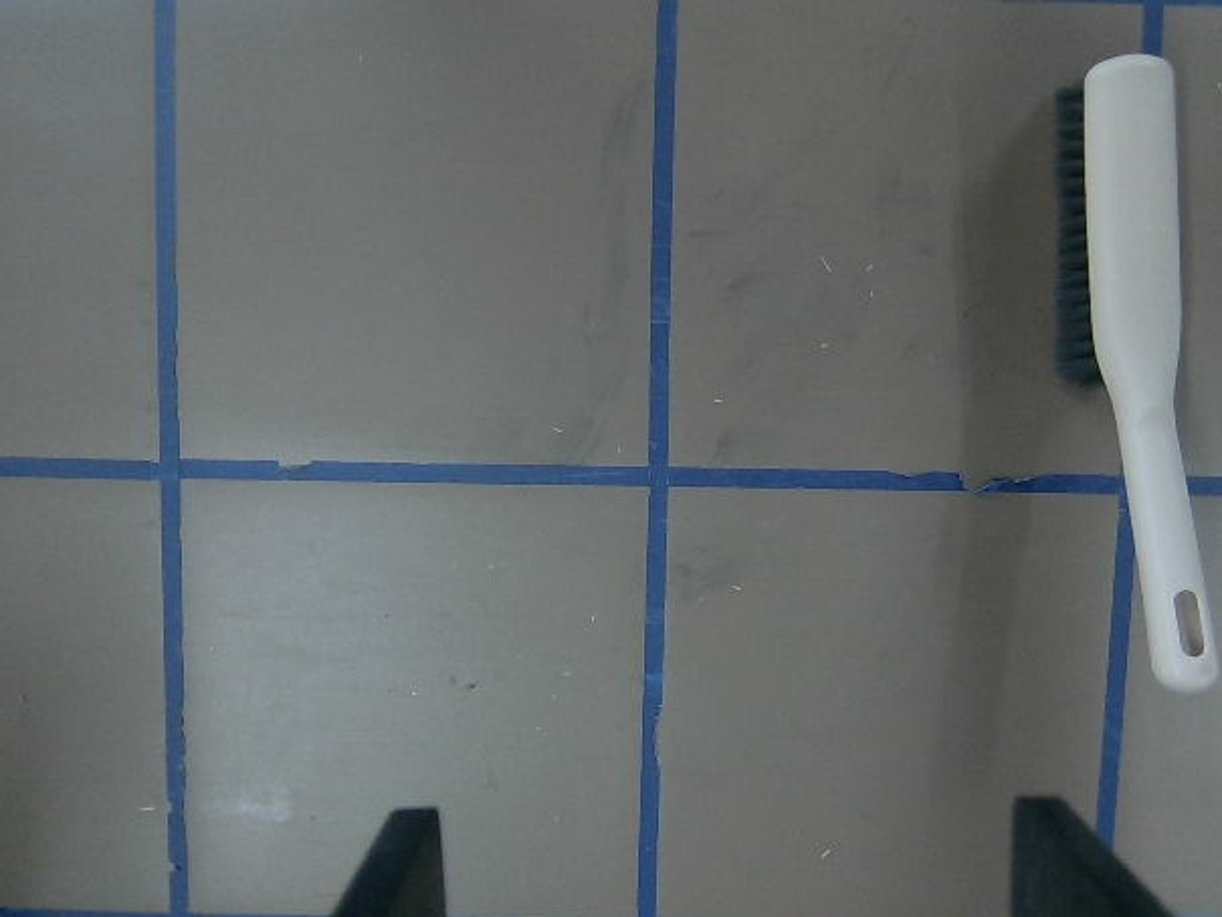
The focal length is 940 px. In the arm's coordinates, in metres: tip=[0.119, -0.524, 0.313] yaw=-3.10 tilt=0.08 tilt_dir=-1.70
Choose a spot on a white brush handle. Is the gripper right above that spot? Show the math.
White brush handle: pixel (1134, 223)
Spot straight below the gripper: (671, 588)
Offset right in the image ≈ 0.204 m
Offset up in the image ≈ 0.164 m
Image right, in the arm's axes = (cos(yaw), sin(yaw)) = (cos(-3.10), sin(-3.10)) = (-0.999, -0.042)
Image up, in the arm's axes = (-sin(yaw), cos(yaw)) = (0.042, -0.999)
Move = offset right · image right + offset up · image up = 0.204 · (-0.999, -0.042) + 0.164 · (0.042, -0.999) = (-0.197, -0.172) m
Target = tip + move = (0.119, -0.524) + (-0.197, -0.172) = (-0.078, -0.696) m
Length of the move = √((-0.197)² + (-0.172)²) = 0.262 m
Lined up (within 0.02 m)? 0.262 ≥ 0.02, so no
